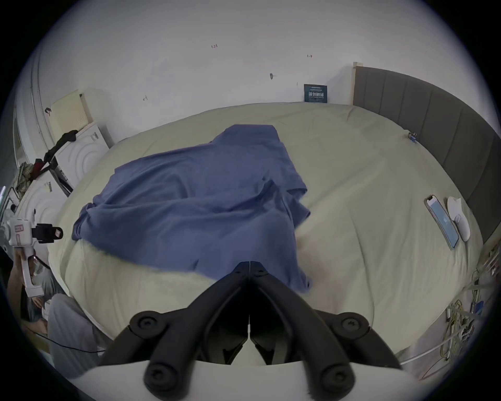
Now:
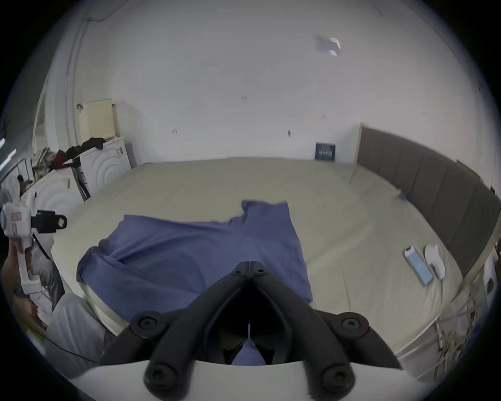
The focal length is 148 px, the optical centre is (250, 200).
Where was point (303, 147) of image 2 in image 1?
[290, 91]
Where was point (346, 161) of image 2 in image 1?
[341, 102]
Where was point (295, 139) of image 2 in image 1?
[280, 83]
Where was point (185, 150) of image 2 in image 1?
[159, 114]
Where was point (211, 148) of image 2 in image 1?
[186, 106]
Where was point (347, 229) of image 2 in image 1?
[353, 167]
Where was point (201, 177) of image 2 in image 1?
[173, 135]
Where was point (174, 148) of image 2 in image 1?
[148, 115]
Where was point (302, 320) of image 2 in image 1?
on the gripper
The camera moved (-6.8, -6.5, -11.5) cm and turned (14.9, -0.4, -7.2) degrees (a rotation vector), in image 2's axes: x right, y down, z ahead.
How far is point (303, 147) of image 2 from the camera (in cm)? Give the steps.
Same point in image 1: (290, 91)
Lens distortion: too large to triangulate
Estimated depth ~ 107.9 cm
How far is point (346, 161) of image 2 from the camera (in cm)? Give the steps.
Same point in image 1: (341, 102)
Lens distortion: too large to triangulate
Estimated depth ~ 107.1 cm
